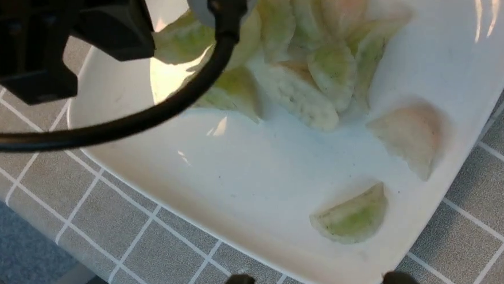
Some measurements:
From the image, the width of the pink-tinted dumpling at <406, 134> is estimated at 3.9 cm.
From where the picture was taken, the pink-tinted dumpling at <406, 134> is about 30.4 cm away.
